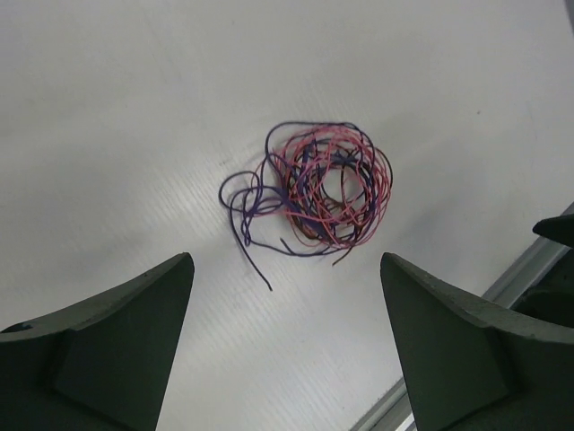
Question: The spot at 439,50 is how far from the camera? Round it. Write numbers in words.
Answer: thirty-six centimetres

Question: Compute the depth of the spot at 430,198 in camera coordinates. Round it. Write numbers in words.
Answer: thirty-six centimetres

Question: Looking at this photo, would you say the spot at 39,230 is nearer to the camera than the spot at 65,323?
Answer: no

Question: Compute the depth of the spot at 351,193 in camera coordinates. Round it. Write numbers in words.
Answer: thirty-two centimetres

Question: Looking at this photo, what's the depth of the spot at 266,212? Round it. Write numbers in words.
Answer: twenty-eight centimetres

